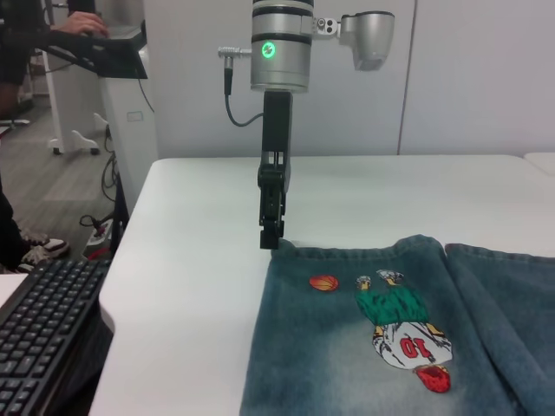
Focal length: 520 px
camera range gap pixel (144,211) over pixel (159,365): 10.2 inches
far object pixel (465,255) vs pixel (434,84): Pixel (434,84)
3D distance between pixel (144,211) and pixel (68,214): 77.9 inches
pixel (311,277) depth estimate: 19.9 inches
